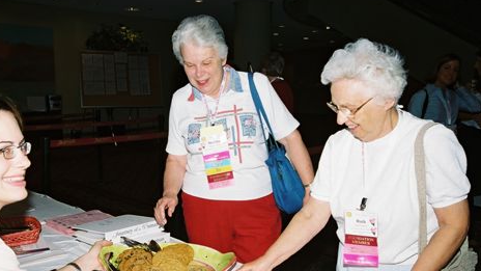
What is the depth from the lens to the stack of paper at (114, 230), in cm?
183.3
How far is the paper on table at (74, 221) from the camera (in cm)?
209.6
